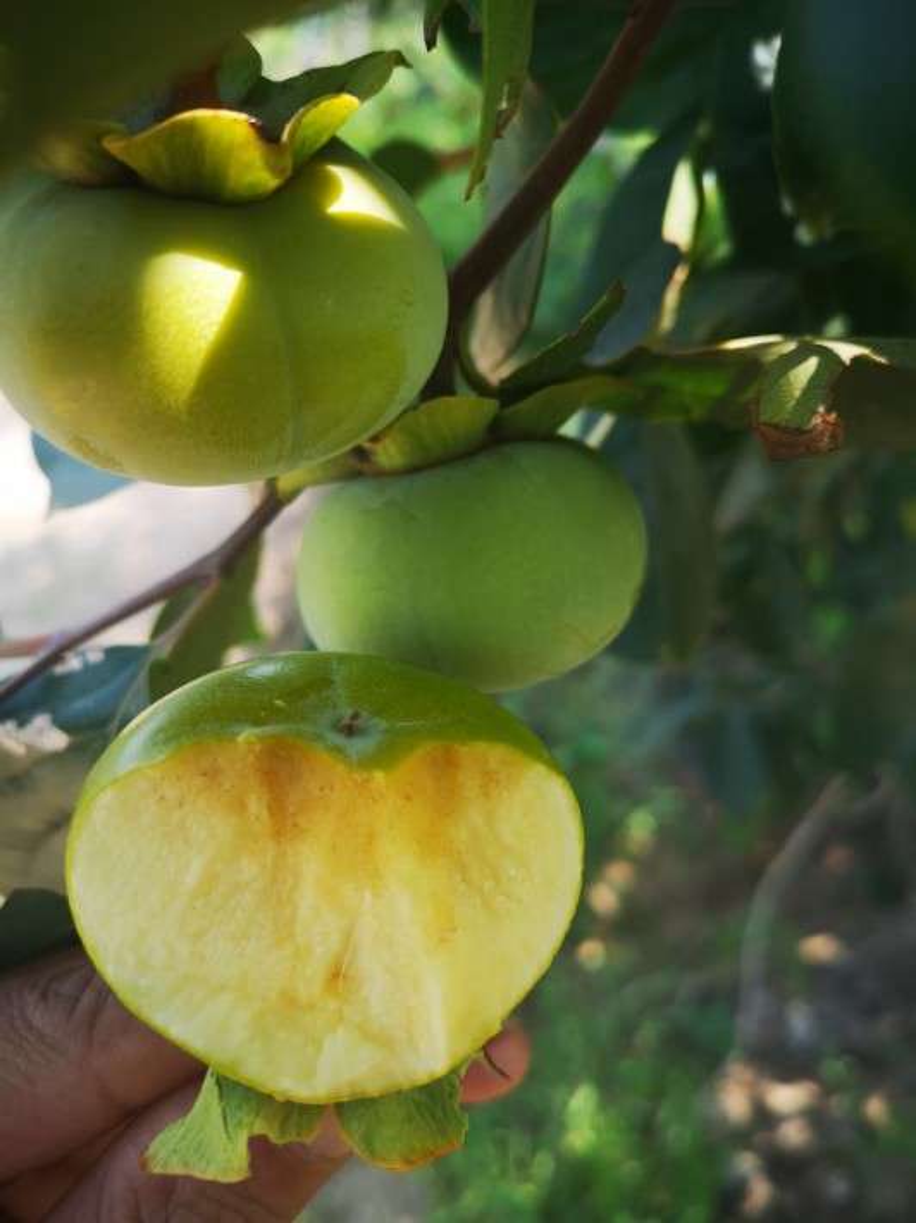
the green persimmon fruit at [326, 872]/the green leaf at [529, 260] farther from lens: the green leaf
the green unripe fruit at [477, 564] distance to camera: 303 millimetres
the green persimmon fruit at [326, 872] width across: 61 millimetres
the green unripe fruit at [477, 564] tip-to-tip length: 52 millimetres
